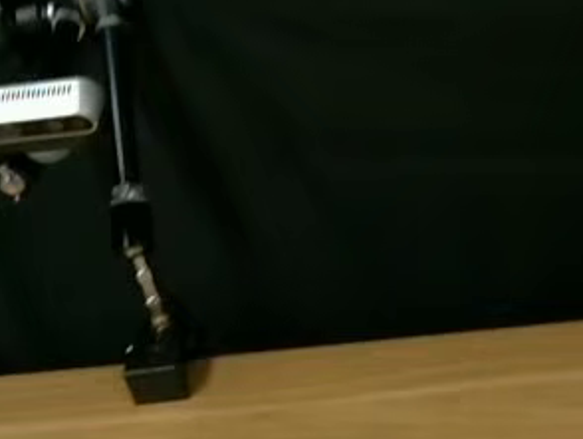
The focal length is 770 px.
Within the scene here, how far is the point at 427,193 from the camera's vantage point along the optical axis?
67.0 centimetres

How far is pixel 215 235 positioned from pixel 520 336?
29.4cm

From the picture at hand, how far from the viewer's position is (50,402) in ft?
2.06

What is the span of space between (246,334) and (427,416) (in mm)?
282

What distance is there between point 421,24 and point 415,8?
0.044ft

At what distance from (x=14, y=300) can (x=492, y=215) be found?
47.2 cm

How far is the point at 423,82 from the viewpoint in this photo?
62.2 cm

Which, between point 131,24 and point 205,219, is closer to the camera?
point 131,24

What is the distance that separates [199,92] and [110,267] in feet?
0.64

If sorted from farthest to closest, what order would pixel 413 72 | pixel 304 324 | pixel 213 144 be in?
1. pixel 304 324
2. pixel 213 144
3. pixel 413 72

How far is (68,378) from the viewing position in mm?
650

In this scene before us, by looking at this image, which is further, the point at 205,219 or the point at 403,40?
the point at 205,219

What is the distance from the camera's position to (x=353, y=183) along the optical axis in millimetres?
677

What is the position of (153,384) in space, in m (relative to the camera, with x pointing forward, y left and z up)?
(0.597, 0.106, -0.127)

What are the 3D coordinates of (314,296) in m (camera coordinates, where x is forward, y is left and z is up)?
(0.747, -0.023, -0.075)

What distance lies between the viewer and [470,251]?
692 millimetres

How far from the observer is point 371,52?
61.6 cm

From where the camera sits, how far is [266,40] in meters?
0.62

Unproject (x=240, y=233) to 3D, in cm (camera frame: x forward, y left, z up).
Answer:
(72.1, 4.6, -1.3)

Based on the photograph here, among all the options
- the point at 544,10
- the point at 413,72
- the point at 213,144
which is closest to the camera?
the point at 544,10

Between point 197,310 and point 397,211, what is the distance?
23.1 centimetres

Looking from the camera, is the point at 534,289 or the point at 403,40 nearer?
the point at 403,40

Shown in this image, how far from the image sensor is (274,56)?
63.1cm
